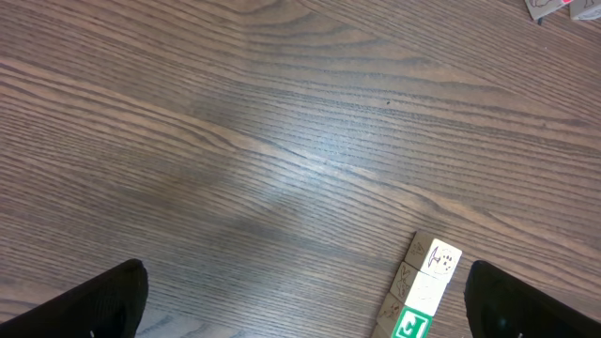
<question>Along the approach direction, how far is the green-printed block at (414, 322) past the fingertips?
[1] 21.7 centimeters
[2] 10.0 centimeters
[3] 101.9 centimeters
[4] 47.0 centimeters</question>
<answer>2</answer>
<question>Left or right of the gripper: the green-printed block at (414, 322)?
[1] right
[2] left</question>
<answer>1</answer>
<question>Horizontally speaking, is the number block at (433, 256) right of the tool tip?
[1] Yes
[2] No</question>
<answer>1</answer>
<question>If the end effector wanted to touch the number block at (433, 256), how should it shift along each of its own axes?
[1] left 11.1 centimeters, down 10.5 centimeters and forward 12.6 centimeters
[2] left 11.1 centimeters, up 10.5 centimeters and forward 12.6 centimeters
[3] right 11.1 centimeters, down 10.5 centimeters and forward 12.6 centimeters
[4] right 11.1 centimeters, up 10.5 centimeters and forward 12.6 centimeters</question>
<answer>3</answer>
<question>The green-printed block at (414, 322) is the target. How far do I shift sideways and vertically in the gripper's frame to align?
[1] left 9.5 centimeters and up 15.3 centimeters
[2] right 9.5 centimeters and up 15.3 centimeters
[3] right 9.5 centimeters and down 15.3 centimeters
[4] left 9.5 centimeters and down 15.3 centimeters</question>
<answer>3</answer>
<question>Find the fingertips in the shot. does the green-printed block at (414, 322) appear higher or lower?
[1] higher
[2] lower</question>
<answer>2</answer>
